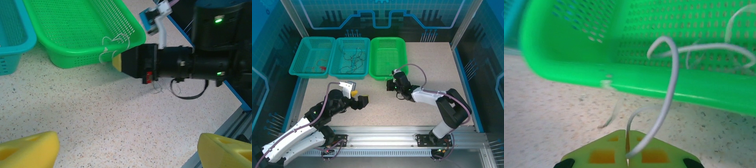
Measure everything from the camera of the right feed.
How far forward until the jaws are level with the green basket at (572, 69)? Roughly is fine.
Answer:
Estimated 3 cm.
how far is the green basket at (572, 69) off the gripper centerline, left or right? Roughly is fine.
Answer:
Around 4 cm to the left.
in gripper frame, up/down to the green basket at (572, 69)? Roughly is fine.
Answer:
3 cm up in the tool frame.
